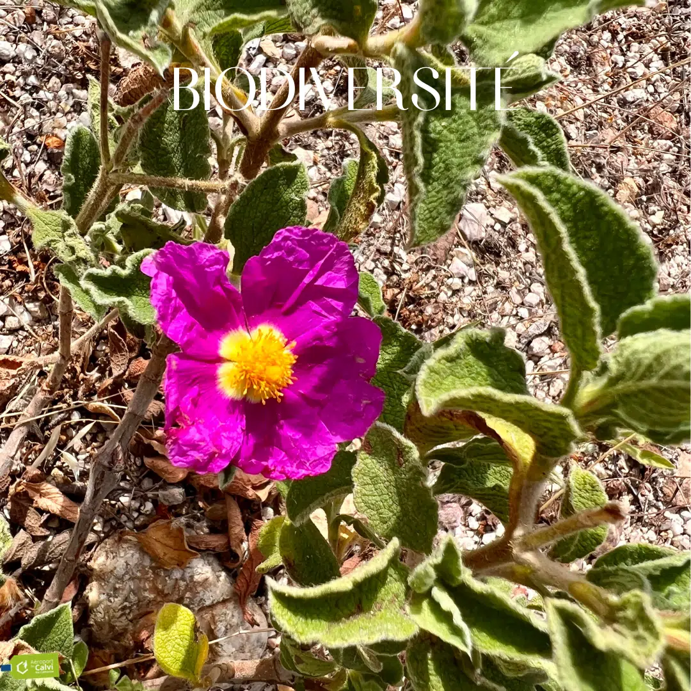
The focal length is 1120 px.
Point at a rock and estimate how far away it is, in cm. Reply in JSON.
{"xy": [157, 587], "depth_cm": 36.7}
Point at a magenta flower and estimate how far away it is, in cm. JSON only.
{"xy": [264, 356], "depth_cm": 27.4}
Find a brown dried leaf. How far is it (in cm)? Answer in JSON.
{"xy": [250, 573], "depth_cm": 37.2}
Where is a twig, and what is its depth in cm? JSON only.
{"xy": [109, 468], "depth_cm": 32.1}
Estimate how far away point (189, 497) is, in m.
0.384
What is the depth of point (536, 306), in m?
0.433
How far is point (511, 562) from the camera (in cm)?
24.5
